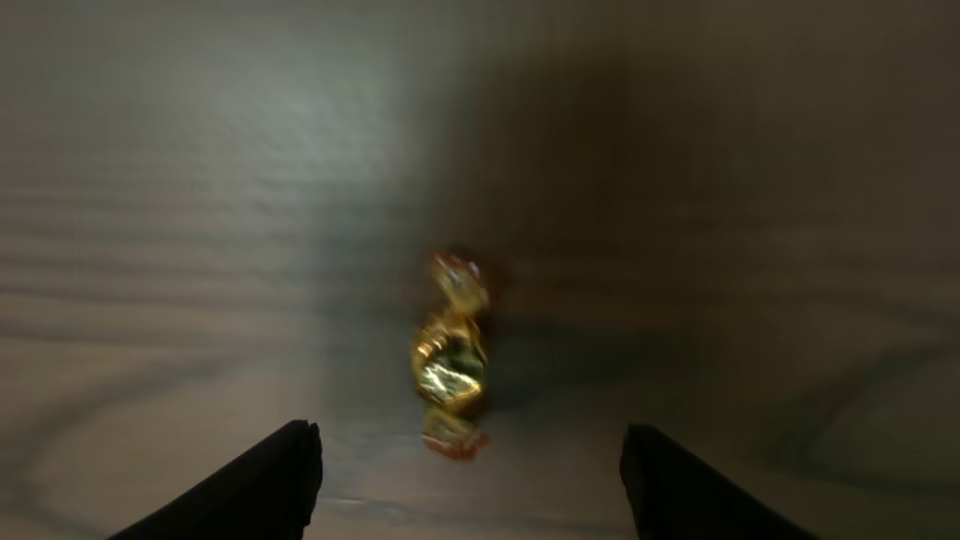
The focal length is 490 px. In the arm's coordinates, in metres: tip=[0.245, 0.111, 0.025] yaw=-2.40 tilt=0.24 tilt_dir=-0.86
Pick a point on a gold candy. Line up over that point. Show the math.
Gold candy: pixel (450, 357)
Spot straight below the gripper: (479, 361)
Offset right in the image ≈ -0.008 m
Offset up in the image ≈ 0.002 m
Image right, in the arm's axes = (cos(yaw), sin(yaw)) = (cos(-2.40), sin(-2.40)) = (-0.737, -0.675)
Image up, in the arm's axes = (-sin(yaw), cos(yaw)) = (0.675, -0.737)
Move = offset right × image right + offset up × image up = -0.008 × (-0.737, -0.675) + 0.002 × (0.675, -0.737) = (0.007, 0.004) m
Target = tip + move = (0.245, 0.111) + (0.007, 0.004) = (0.252, 0.115) m
Distance to move = √(0.007² + 0.004²) = 0.008 m
Lined up already (within 0.02 m)? 0.008 < 0.02, so yes
